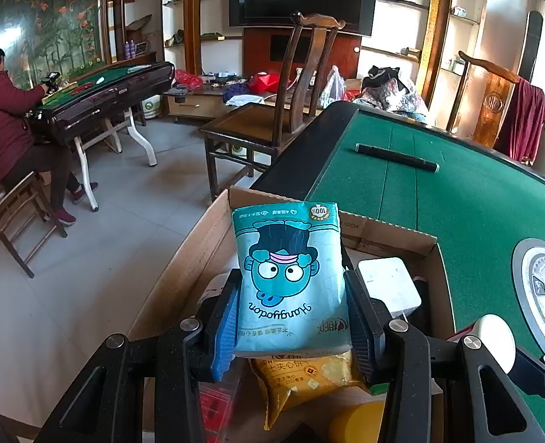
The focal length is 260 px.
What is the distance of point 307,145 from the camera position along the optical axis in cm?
39.3

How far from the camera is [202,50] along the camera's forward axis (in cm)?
216.9

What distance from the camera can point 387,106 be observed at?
152.3cm

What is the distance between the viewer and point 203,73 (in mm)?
2330

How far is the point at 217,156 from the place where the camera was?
1193mm

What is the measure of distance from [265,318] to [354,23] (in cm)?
212.3

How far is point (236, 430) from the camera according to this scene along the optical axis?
0.385 ft

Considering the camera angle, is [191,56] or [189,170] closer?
[189,170]

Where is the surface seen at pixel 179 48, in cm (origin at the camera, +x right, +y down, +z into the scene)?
(-101.7, -180.3, 214.3)

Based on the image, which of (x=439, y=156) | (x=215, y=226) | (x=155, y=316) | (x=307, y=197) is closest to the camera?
(x=155, y=316)

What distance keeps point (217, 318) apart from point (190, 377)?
0.026 m

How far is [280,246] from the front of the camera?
11.2 cm

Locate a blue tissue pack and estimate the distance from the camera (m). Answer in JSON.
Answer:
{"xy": [290, 277], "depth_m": 0.104}

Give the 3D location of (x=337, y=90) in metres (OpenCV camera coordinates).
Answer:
(0.441, -0.917, 1.599)

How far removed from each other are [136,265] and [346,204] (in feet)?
3.791

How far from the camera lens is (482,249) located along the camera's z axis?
0.776ft

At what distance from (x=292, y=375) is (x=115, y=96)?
148.0 centimetres

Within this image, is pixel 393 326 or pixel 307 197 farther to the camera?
pixel 307 197
